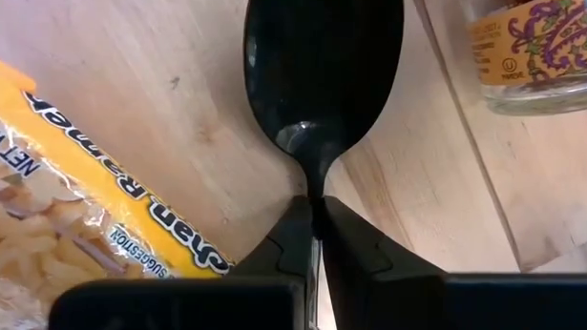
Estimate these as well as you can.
How much more distant from the viewpoint is the surface at [518, 127] than the surface at [350, 261]? In centimeters, please. Round it.

3 centimeters

How far off is the surface at [438, 96] from whoever took this picture? In centimeters, please. Round it.

10 centimeters

Could you estimate how far the surface at [377, 241] is from the camera? In centimeters, please. Round it.

7 centimeters

I want to know how far the surface at [199, 226] is from the camera. In centimeters, please. Round it.

10 centimeters

What distance separates the surface at [187, 113] from the surface at [438, 96]? In centimeters, please. Round it.

8 centimeters

Estimate the distance from the camera to the surface at [187, 113]. In centimeters, please. Round it.

9 centimeters

